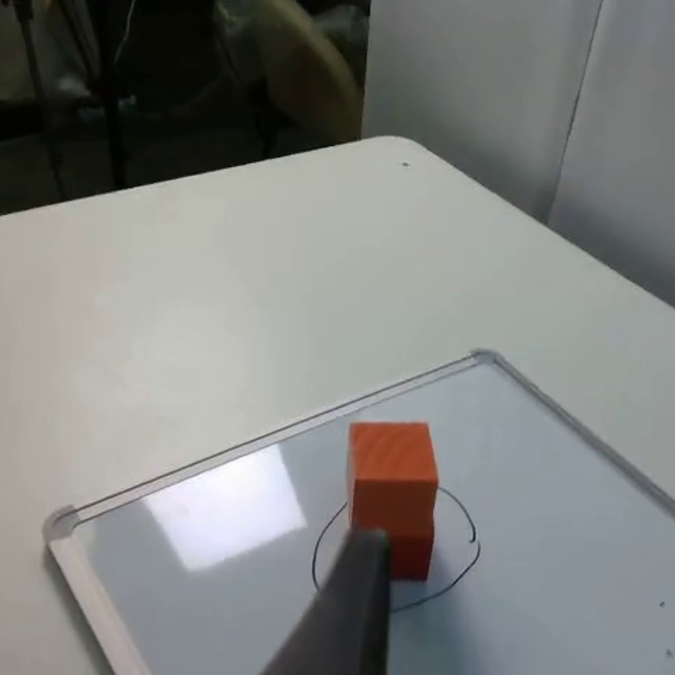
<question>Teleop here, how wide is the orange block @ (391, 453) so I can set the jaws? No need to be exact.</question>
<answer>Close to 5 centimeters.</answer>
<question>What's the camera's distance to the orange block @ (391, 453)? No need to be exact.</question>
<answer>Depth: 51 centimeters.</answer>
<question>longest dimension the orange block @ (391, 453)
No need to be exact.</question>
<answer>around 7 centimeters</answer>
